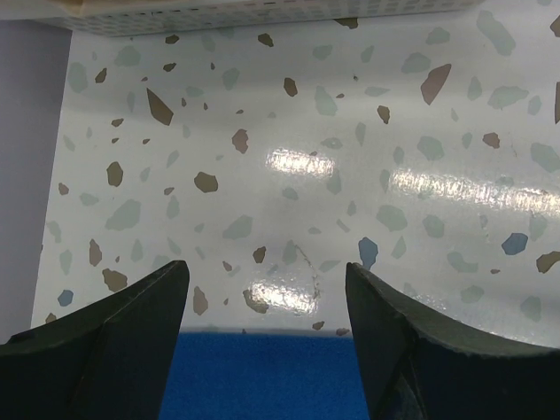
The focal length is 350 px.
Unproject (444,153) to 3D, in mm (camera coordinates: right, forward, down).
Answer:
(105, 217, -36)

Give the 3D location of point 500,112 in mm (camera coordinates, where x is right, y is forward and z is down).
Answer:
(136, 210, -60)

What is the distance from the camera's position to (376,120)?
8.90 inches

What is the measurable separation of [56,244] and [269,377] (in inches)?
7.87

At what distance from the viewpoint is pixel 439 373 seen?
2.48 inches

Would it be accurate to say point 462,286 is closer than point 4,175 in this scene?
Yes

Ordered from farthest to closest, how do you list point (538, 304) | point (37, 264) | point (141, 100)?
point (37, 264) → point (141, 100) → point (538, 304)

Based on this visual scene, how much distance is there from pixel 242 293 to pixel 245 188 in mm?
75

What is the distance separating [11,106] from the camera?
261 millimetres

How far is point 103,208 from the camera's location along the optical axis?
0.270m

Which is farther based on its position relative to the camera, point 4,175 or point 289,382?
point 4,175

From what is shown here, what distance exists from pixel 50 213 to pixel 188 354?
0.161 meters

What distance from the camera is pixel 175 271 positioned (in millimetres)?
132

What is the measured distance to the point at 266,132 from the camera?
24.2cm

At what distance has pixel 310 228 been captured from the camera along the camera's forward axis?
236mm

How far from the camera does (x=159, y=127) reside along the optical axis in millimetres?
259

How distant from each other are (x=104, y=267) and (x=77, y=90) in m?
0.141

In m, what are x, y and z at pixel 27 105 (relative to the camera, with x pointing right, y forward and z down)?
(-0.197, 0.269, -0.081)

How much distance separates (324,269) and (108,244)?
6.63 inches

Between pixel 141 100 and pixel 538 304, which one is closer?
pixel 538 304

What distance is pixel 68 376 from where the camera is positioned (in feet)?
0.215

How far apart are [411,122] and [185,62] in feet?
0.545

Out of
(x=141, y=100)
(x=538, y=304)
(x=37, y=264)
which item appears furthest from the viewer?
(x=37, y=264)
